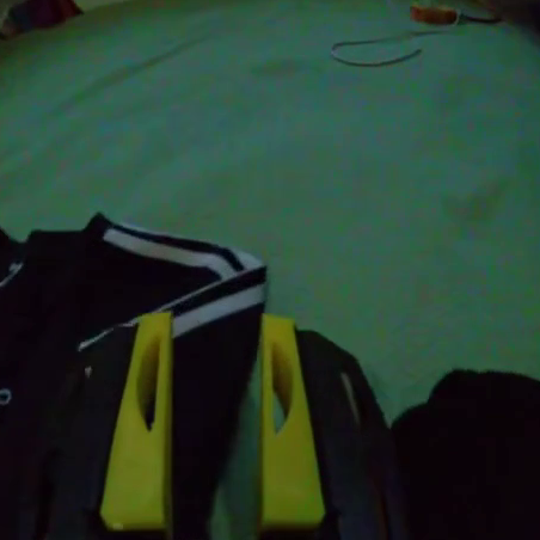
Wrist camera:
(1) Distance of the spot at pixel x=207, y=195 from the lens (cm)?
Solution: Around 34.3 cm
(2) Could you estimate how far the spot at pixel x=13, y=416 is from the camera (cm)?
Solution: Around 21.9 cm
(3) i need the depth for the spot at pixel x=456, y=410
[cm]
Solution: Around 17.7 cm
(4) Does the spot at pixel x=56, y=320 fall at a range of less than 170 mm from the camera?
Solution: No
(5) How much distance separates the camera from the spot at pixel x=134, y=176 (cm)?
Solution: Around 37.6 cm
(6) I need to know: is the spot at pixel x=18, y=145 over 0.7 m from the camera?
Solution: No
